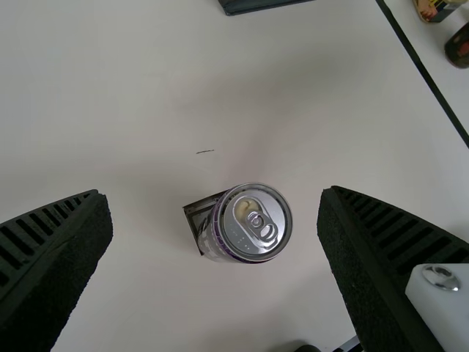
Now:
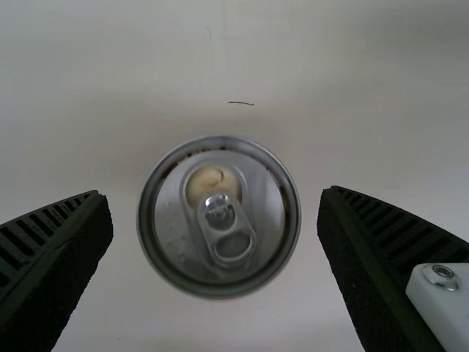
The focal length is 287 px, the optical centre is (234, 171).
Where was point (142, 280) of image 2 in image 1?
[181, 299]
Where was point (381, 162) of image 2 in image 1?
[307, 164]
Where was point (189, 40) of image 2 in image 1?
[155, 118]
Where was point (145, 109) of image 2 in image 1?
[140, 177]
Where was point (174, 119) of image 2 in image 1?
[164, 178]
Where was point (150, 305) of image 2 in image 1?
[193, 314]
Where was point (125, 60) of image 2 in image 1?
[112, 145]
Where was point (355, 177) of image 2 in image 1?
[295, 179]
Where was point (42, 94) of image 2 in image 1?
[54, 189]
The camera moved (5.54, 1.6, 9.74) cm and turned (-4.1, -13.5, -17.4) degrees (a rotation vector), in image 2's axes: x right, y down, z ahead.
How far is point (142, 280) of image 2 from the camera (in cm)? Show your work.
Same point in image 1: (181, 299)
Lens distortion: small
Without the rotation = (181, 299) rotated by (4.1, 13.5, 17.4) degrees = (218, 262)
Shift in x = 218 - 142 = 76 px
Pixels from centre = 218 - 234 = -16 px
Depth = (focal length * move right - pixels from centre * move ahead) / shift = (287 * 5.54 - (-16) * 9.74) / 76 = (1589.98 - (-155.84)) / 76 = 1745.82 / 76 = 23.0 cm
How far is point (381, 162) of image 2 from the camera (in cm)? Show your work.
Same point in image 1: (307, 164)
Lens distortion: small
Without the rotation = (307, 164) rotated by (4.1, 13.5, 17.4) degrees = (386, 177)
Shift in y = 177 - 162 = 15 px
Pixels from centre = 177 - 171 = 6 px
Depth = (focal length * move down - pixels from centre * move ahead) / shift = (287 * 1.6 - 6 * 9.74) / 15 = (459.2 - 58.44) / 15 = 400.76 / 15 = 26.7 cm
